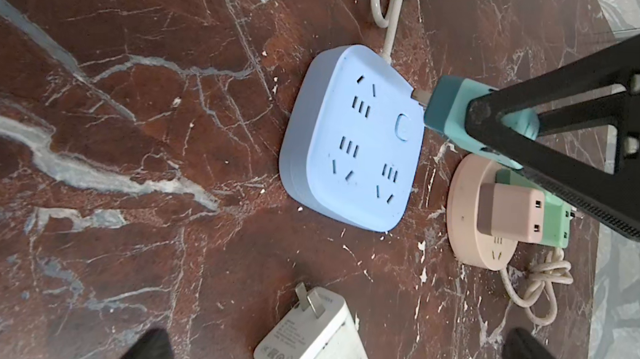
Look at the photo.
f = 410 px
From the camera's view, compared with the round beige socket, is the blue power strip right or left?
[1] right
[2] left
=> [2]
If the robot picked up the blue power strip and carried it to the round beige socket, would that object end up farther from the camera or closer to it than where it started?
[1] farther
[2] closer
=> [1]
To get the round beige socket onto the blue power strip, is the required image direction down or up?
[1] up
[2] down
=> [1]
